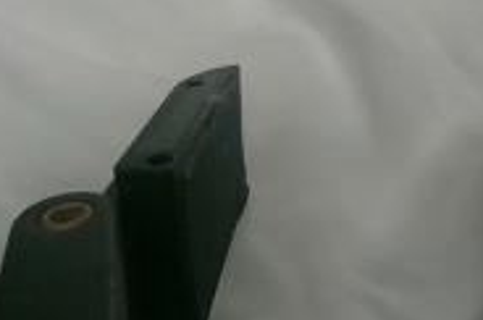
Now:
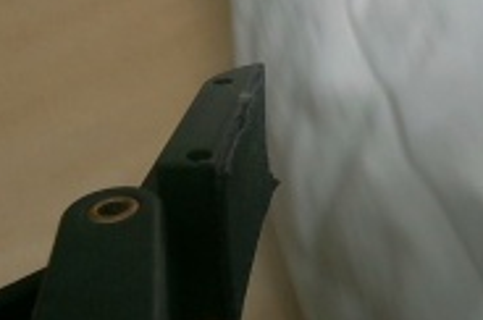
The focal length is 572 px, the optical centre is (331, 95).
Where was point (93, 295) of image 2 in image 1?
on the gripper
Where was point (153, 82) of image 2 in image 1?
out of view
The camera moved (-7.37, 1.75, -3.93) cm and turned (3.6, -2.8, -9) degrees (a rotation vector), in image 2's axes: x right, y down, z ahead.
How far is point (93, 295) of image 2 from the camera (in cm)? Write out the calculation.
Same point in image 1: it moves with the camera, so can't triangulate
Estimated depth ≈ 5.7 cm
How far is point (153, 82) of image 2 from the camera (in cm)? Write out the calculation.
Same point in image 1: out of view, so can't triangulate
Estimated depth ≈ 18.9 cm
